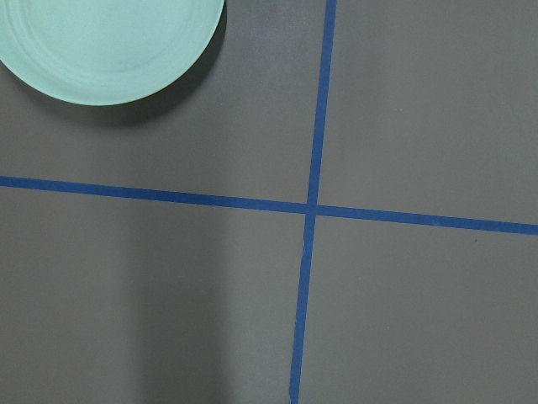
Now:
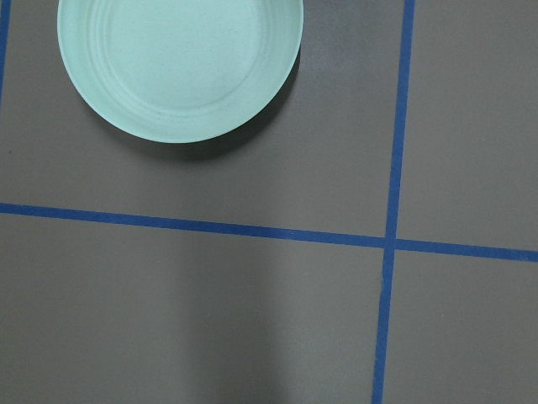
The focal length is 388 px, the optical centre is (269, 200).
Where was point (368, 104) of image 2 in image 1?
[292, 73]
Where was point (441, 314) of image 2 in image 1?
[359, 277]
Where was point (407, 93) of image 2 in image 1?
[329, 63]
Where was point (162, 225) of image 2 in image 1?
[86, 191]
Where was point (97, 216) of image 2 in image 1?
[19, 181]
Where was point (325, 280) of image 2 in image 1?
[249, 245]
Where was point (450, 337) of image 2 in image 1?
[367, 299]
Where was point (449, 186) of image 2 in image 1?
[368, 154]
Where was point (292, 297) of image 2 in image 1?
[217, 262]
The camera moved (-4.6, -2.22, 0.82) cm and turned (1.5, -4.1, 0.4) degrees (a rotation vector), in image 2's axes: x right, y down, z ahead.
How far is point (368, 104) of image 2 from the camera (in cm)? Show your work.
In image 1: (292, 73)
Lens distortion: small
Without the rotation = (292, 73) rotated by (-1.5, 4.1, -0.4) degrees = (319, 83)
Shift in x = 319 − 368 = -49 px
Pixels from centre = 319 − 269 = 50 px
Depth = (focal length × move right − pixels from centre × move ahead) ÷ shift = (388 × (-4.6) − 50 × 0.82) ÷ (-49) = (-1784.8 − 41) ÷ (-49) = -1825.8 ÷ (-49) = 37.3 cm
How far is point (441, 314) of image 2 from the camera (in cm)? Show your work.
In image 1: (359, 277)
Lens distortion: small
Without the rotation = (359, 277) rotated by (-1.5, 4.1, -0.4) degrees = (390, 288)
Shift in x = 390 − 441 = -51 px
Pixels from centre = 390 − 269 = 121 px
Depth = (focal length × move right − pixels from centre × move ahead) ÷ shift = (388 × (-4.6) − 121 × 0.82) ÷ (-51) = (-1784.8 − 99.22) ÷ (-51) = -1884.02 ÷ (-51) = 36.9 cm
